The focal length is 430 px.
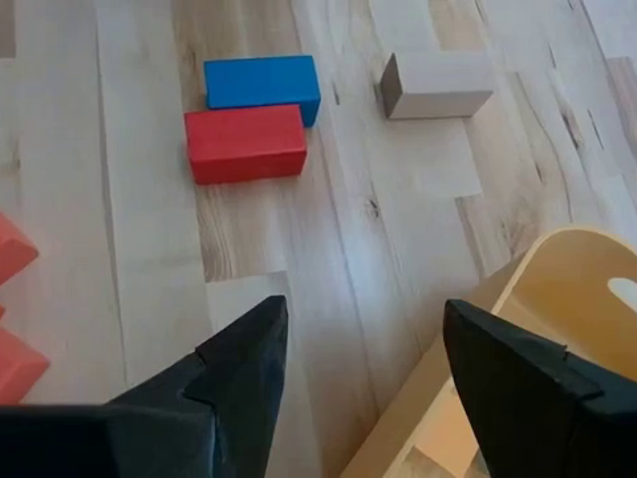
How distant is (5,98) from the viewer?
238mm

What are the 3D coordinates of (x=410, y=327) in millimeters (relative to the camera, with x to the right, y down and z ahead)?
(51, 49, 238)

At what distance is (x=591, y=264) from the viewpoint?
0.20 meters

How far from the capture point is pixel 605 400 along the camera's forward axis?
2.23 inches

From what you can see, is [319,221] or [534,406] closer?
[534,406]

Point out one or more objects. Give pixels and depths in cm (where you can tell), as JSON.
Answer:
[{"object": "small plain wooden block", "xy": [435, 82], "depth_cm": 25.0}, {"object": "yellow-orange tray", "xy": [562, 333]}]

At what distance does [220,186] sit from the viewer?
24.3cm

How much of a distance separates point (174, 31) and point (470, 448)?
0.28 metres

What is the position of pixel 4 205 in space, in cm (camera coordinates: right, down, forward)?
(-16.2, -1.7, 22.3)

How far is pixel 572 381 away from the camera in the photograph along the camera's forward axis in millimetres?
62

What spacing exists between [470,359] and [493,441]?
0.052ft

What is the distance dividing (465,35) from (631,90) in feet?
0.43

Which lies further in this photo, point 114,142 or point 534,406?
point 114,142

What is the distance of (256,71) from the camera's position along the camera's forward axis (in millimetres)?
234

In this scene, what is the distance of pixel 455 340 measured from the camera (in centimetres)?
9.6

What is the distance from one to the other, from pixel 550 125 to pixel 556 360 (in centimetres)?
26.9

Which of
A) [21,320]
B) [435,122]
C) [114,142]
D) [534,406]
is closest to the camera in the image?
[534,406]

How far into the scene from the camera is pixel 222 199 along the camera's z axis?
0.24 meters
